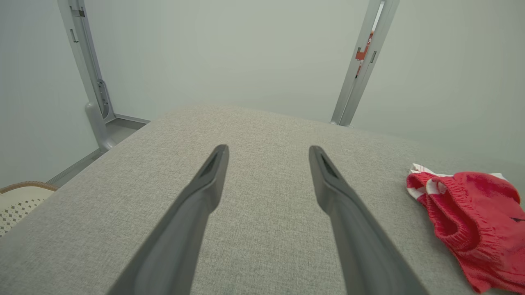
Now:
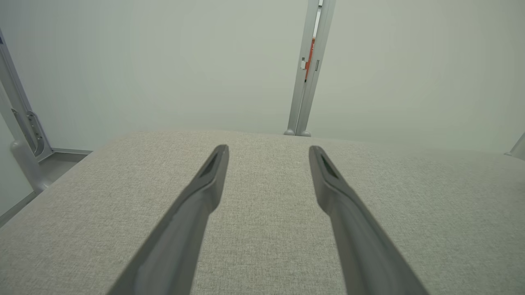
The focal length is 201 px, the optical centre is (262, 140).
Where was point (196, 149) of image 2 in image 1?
[249, 125]
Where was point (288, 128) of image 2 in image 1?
[333, 119]
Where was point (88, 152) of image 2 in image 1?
[146, 122]
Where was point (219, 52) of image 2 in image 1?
[274, 36]
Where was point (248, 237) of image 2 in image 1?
[299, 206]
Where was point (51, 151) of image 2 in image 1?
[114, 117]
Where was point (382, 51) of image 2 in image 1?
[449, 46]
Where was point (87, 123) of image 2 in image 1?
[147, 94]
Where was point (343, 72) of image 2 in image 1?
[401, 66]
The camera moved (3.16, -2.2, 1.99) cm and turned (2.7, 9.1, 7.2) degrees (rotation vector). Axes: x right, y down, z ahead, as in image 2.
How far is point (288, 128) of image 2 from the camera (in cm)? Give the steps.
In image 1: (333, 119)
Lens distortion: small
Corrected for the turn = (333, 119) rotated by (-2.7, -9.1, -7.2) degrees = (296, 123)
Shift in x = 296 - 288 = 8 px, too small to triangulate
Depth ≈ 77.3 cm
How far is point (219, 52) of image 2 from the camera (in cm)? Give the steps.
In image 1: (274, 36)
Lens distortion: small
Corrected for the turn = (274, 36) rotated by (-2.7, -9.1, -7.2) degrees = (230, 48)
Shift in x = 230 - 219 = 11 px
Pixels from centre = 230 - 262 = -32 px
Depth = (focal length * move right - pixels from centre * move ahead) / shift = (201 * 3.16 - (-32) * 1.99) / 11 = (635.16 - (-63.68)) / 11 = 698.84 / 11 = 63.5 cm
